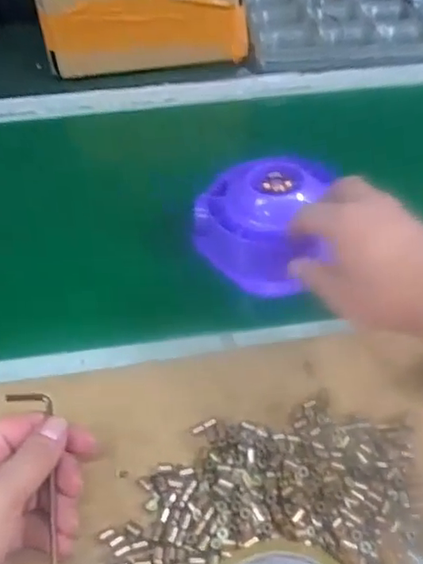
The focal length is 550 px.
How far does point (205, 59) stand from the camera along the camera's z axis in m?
0.798

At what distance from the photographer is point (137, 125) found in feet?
2.977

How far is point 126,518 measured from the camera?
33.8cm

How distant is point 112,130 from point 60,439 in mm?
659

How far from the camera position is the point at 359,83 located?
76.0 cm

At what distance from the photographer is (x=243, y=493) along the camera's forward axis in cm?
33.7

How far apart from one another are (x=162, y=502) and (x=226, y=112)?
0.701 meters

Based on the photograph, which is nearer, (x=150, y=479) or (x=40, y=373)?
(x=150, y=479)

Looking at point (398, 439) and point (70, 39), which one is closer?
point (398, 439)

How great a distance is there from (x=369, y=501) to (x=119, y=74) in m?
0.683

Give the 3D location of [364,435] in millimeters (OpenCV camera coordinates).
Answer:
(101, 102, 355)

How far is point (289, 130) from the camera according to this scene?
2.927ft

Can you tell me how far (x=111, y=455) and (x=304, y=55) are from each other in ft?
2.093

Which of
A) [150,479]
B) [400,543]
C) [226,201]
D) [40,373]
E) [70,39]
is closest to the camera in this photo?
[400,543]

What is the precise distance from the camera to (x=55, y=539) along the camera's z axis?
314 mm

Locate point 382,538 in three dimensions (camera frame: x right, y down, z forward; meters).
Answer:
(0.101, 0.151, 0.313)

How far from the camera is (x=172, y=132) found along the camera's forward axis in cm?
92.8

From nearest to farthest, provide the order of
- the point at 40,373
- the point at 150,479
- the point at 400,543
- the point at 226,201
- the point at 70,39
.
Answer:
the point at 400,543 < the point at 150,479 < the point at 40,373 < the point at 226,201 < the point at 70,39

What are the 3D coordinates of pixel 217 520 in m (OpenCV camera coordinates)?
(0.004, 0.144, 0.328)

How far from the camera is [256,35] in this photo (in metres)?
0.801

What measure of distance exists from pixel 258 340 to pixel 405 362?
0.115 m

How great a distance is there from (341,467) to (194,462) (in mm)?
95
